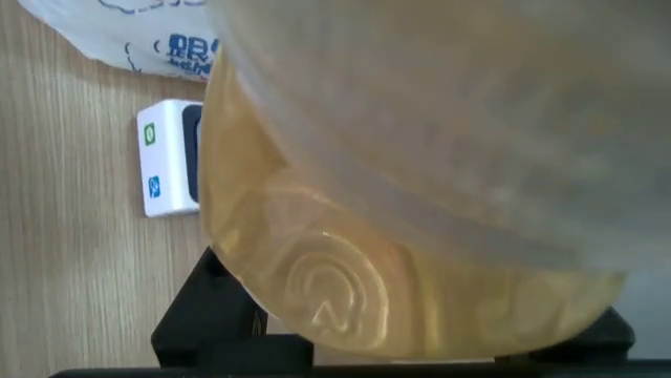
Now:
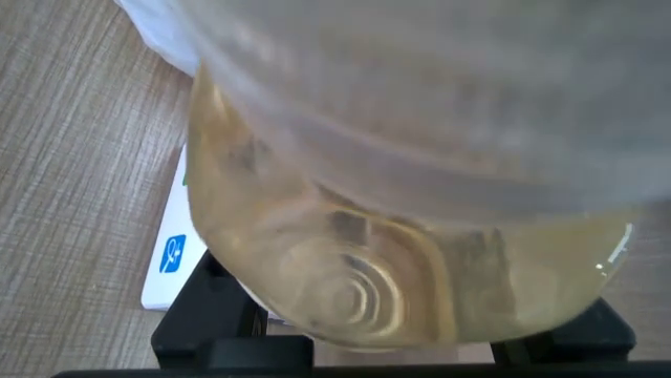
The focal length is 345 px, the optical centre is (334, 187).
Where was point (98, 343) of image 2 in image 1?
[132, 239]
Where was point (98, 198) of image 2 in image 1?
[100, 165]
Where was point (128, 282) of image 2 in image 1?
[135, 206]
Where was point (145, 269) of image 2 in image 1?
[142, 197]
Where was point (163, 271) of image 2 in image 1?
[152, 197]
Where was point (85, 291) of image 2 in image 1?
[115, 216]
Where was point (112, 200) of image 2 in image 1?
[108, 163]
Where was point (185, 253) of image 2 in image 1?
[162, 186]
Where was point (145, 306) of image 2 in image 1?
[150, 216]
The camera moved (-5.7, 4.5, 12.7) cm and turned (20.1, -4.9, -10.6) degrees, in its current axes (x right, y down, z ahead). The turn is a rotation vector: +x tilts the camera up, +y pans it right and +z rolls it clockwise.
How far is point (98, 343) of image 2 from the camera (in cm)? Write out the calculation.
Match in image 1: (132, 239)
Lens distortion: small
Corrected for the turn = (132, 239) rotated by (-20.1, 4.9, 10.6) degrees = (134, 329)
Shift in x = 134 - 98 = 36 px
Pixels from centre = 134 - 334 = -200 px
Depth = (focal length × move right - pixels from centre × move ahead) / shift = (345 × (-5.7) - (-200) × 12.7) / 36 = (-1966.5 - (-2540)) / 36 = 573.5 / 36 = 15.9 cm
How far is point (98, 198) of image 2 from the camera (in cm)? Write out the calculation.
Match in image 1: (100, 165)
Lens distortion: small
Corrected for the turn = (100, 165) rotated by (-20.1, 4.9, 10.6) degrees = (134, 246)
Shift in y = 246 - 198 = 48 px
Pixels from centre = 246 - 187 = 59 px
Depth = (focal length × move down - pixels from centre × move ahead) / shift = (345 × 4.5 - 59 × 12.7) / 48 = (1552.5 - 749.3) / 48 = 803.2 / 48 = 16.7 cm
